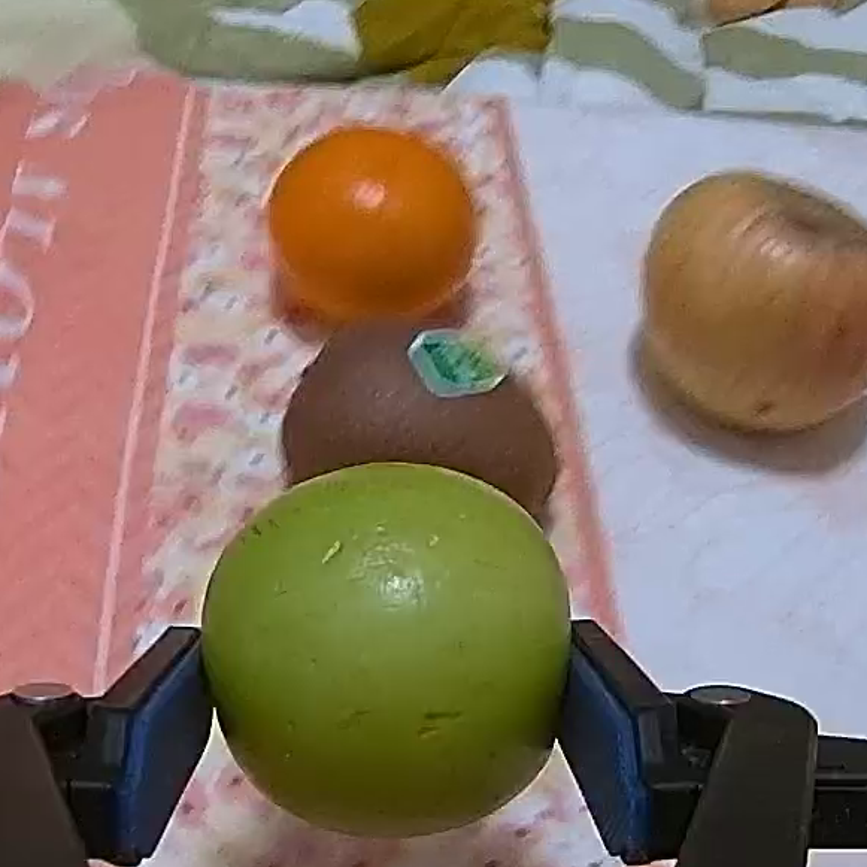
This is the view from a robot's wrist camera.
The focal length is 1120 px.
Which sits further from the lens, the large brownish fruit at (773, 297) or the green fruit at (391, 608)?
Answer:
The large brownish fruit.
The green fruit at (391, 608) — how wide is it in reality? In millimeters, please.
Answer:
Approximately 44 millimeters.
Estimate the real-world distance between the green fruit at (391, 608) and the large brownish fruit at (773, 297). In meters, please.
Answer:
Approximately 0.167 meters.
